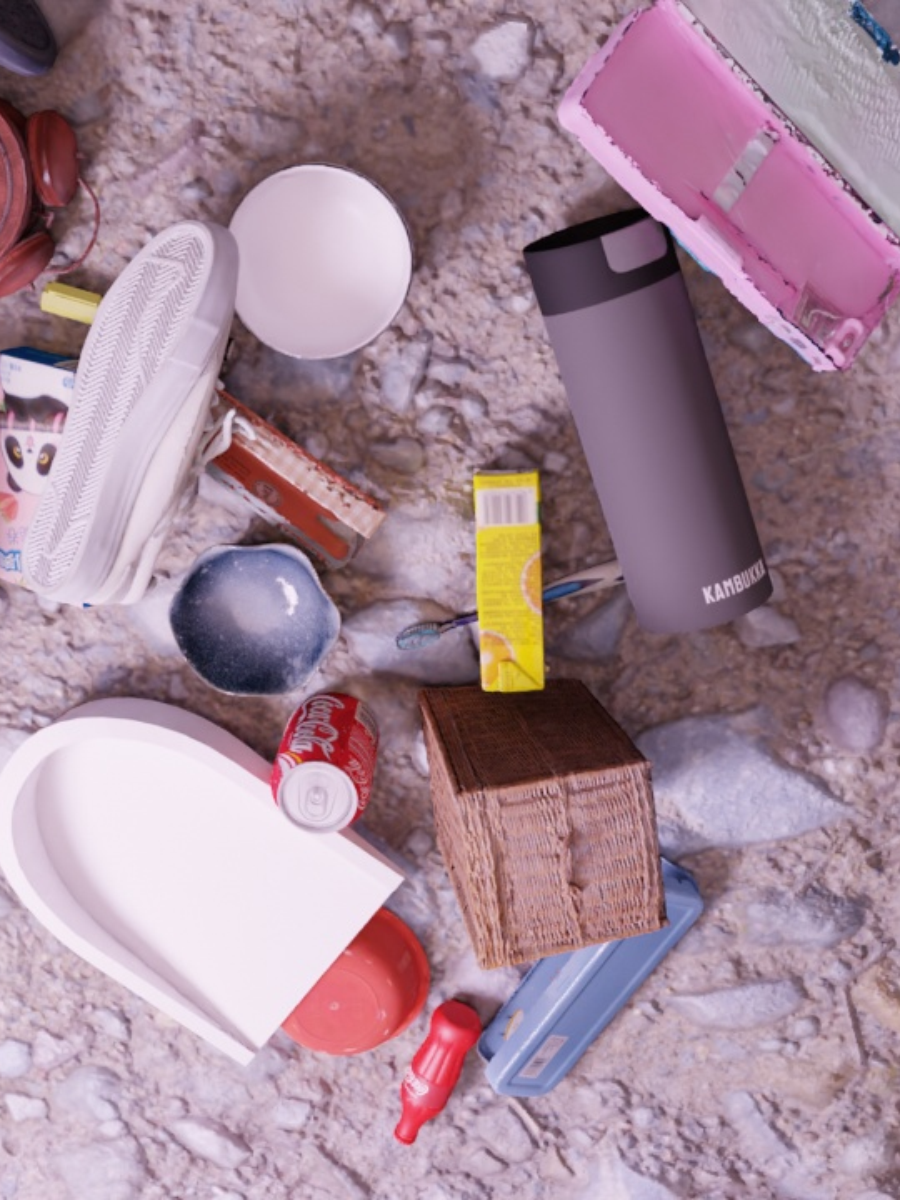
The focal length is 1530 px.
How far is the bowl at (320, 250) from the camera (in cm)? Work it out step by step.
Edge pixels: (313, 163), (313, 360)
Physical span across the line of sight ≈ 11.8 cm
Span in pixels = 360 - 163 = 197 px
Distance from the camera = focal length * physical span / span in pixels = 1530 * 11.8 / 197 = 91.6 cm
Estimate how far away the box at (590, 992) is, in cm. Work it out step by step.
Edge pixels: (680, 865), (492, 1088)
Physical span across the line of sight ≈ 20.5 cm
Span in pixels = sqrt((680 - 492)^2 + (1088 - 865)^2) = 292 px
Distance from the camera = focal length * physical span / span in pixels = 1530 * 20.5 / 292 = 107.4 cm
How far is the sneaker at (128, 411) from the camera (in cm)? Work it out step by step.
Edge pixels: (196, 220), (82, 605)
Physical span across the line of sight ≈ 24.1 cm
Span in pixels = sqrt((196 - 82)^2 + (605 - 220)^2) = 402 px
Distance from the camera = focal length * physical span / span in pixels = 1530 * 24.1 / 402 = 91.7 cm
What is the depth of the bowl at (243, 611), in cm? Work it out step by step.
Edge pixels: (168, 620), (340, 620)
Physical span across the line of sight ≈ 11.3 cm
Span in pixels = 340 - 168 = 172 px
Distance from the camera = focal length * physical span / span in pixels = 1530 * 11.3 / 172 = 100.5 cm
